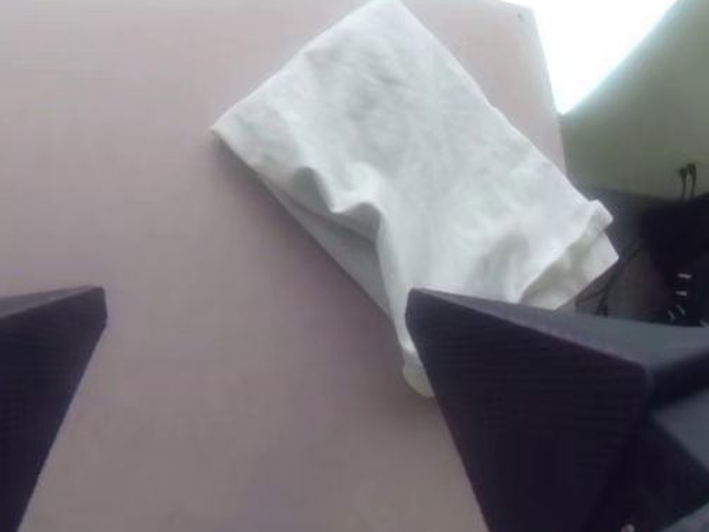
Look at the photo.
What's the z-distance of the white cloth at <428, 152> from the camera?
It's roughly 13.8 inches from the lens.
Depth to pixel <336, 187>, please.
13.3 inches or so.
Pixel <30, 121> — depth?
It's about 13.6 inches away.
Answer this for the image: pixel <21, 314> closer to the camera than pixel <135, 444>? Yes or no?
yes
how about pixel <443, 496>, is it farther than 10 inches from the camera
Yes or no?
yes
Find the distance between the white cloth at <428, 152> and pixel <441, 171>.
The distance is about 0.7 inches.
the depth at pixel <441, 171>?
Looks like 13.8 inches.
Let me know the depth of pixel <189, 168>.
It's 14.5 inches away.
